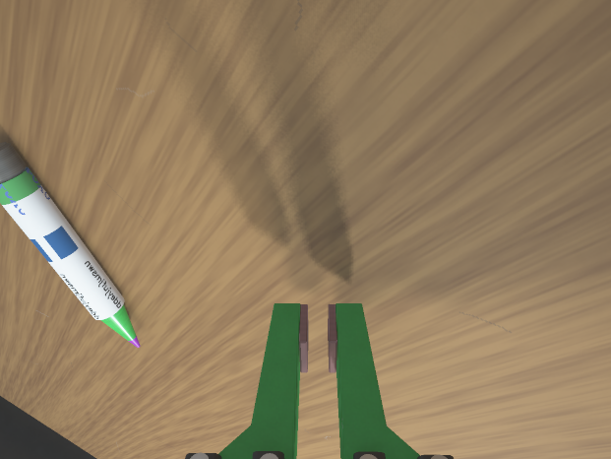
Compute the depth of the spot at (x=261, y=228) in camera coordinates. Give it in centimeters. 13.7
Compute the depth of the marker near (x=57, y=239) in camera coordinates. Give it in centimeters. 17.0
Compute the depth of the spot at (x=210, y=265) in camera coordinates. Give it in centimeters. 16.1
